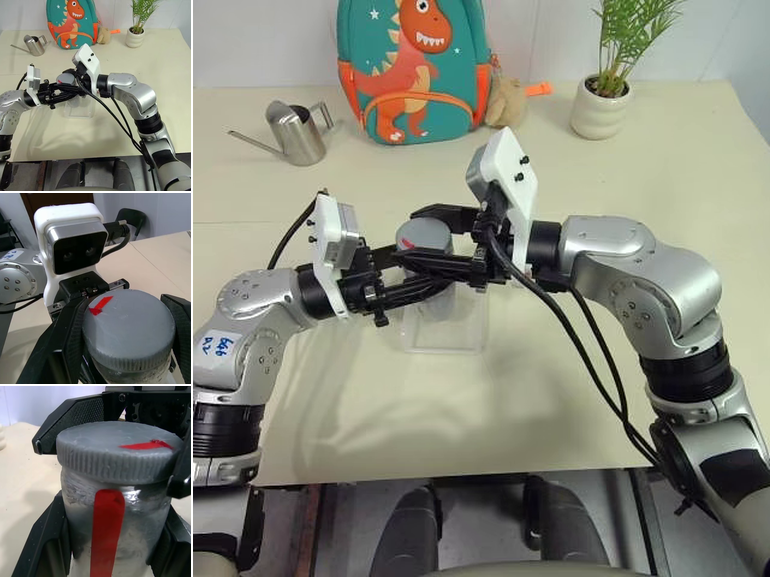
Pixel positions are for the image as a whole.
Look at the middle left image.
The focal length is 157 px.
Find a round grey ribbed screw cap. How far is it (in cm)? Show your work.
Pixel: (127, 328)
Endpoints: (82, 330), (174, 330)
Size in the image = 174 - 82 = 92 px
Actual size ~ 4.4 cm
Distance from the camera = focal length * actual size / size in the image = 157 * 4.4 / 92 = 7.5 cm
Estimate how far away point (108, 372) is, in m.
0.07
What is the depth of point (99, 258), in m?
0.14
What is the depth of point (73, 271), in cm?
13.2
